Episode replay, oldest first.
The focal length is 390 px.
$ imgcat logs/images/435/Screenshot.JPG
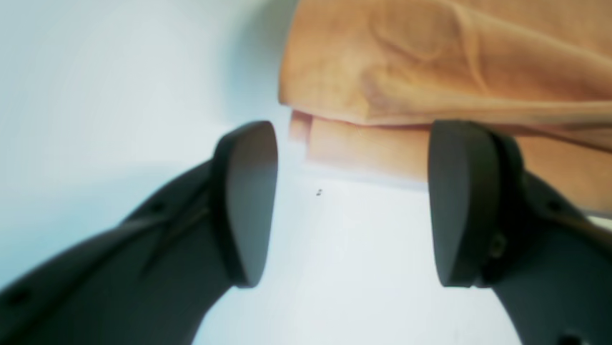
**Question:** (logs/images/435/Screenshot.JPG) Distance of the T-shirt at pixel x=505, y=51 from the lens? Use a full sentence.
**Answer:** Measured from the camera, the T-shirt at pixel x=505, y=51 is 0.148 m away.

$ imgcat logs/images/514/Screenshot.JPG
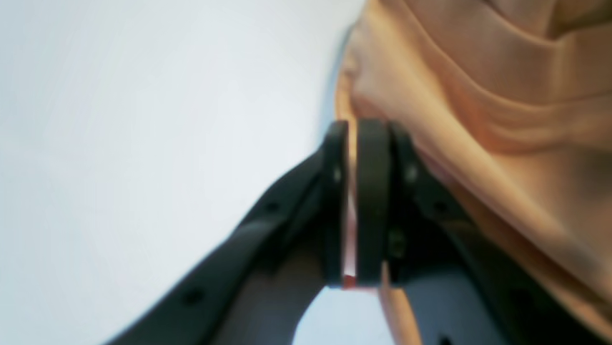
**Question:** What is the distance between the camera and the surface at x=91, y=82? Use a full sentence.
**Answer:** The surface at x=91, y=82 lies at roughly 0.175 m from the camera.

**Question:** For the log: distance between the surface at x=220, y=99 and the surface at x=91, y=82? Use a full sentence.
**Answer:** The segment joining the surface at x=220, y=99 and the surface at x=91, y=82 has a length of 0.056 m.

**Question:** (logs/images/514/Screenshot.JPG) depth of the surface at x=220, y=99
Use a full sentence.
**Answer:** The distance between the lens and the surface at x=220, y=99 is 0.163 m.

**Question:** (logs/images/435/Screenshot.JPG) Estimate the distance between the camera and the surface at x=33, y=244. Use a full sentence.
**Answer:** The distance between the lens and the surface at x=33, y=244 is 0.168 m.

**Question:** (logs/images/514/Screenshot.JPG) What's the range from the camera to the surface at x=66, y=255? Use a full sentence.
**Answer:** In camera coordinates, the surface at x=66, y=255 has a depth of 0.173 m.

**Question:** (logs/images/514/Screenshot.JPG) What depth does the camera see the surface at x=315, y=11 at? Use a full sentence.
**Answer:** The camera's distance to the surface at x=315, y=11 comes out to 0.158 m.

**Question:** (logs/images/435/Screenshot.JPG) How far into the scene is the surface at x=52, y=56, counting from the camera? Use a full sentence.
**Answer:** Measured from the camera, the surface at x=52, y=56 is 0.172 m away.

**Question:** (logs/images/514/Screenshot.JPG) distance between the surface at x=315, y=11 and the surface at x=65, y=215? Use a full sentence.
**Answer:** The distance from the surface at x=315, y=11 to the surface at x=65, y=215 is 0.132 m.

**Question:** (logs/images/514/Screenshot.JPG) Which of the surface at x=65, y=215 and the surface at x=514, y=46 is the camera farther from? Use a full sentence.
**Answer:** Of the surface at x=65, y=215 and the surface at x=514, y=46, the more remote from the camera is the surface at x=65, y=215.

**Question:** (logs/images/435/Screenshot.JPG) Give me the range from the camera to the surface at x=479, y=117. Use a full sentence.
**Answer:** The surface at x=479, y=117 has a depth from the camera of 0.148 m.

